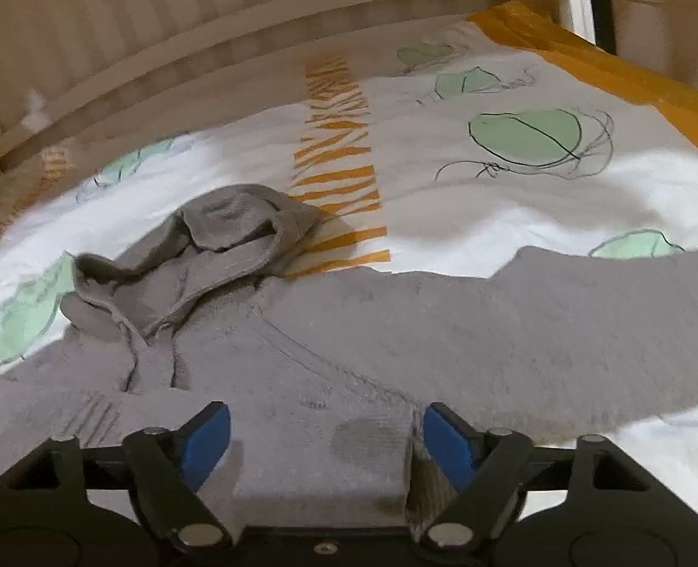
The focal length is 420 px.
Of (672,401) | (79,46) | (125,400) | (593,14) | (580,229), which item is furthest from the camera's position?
(79,46)

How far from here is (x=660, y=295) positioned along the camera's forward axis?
0.205 metres

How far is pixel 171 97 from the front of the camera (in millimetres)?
1009

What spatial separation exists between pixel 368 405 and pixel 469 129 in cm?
36.6

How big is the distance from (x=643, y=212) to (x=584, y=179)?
0.224 feet

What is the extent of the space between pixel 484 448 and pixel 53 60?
4.724 feet

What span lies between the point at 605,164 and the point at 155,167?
65.8 centimetres

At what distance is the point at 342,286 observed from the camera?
0.284 metres

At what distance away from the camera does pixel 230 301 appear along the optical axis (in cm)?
30.0

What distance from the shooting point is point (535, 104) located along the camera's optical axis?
1.488 ft

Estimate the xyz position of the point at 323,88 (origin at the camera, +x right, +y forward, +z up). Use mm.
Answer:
(-46, 776, 386)

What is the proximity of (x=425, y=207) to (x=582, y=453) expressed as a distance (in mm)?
290

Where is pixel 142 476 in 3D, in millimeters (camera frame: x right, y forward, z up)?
(-40, 69, -37)

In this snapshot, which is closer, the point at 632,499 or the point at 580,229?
the point at 632,499

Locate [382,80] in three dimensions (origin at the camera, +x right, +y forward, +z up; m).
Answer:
(0.064, 0.721, 0.376)

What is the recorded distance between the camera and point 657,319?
0.631ft

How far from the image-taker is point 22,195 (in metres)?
0.918

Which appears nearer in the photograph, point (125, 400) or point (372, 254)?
point (125, 400)

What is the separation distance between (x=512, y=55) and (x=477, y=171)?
46.8cm

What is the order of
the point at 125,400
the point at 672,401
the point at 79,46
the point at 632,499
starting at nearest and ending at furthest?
the point at 632,499 < the point at 672,401 < the point at 125,400 < the point at 79,46

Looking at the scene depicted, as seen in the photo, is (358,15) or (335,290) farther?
(358,15)

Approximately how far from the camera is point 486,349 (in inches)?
8.11

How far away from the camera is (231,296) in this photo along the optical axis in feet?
0.993
